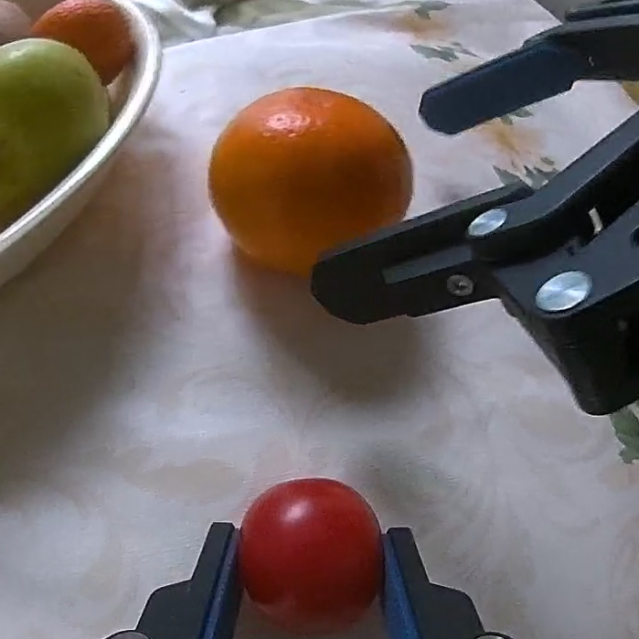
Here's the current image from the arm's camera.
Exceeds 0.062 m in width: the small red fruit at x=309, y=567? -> nope
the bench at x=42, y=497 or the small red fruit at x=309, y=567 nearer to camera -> small red fruit
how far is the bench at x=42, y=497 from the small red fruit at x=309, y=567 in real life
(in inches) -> 3
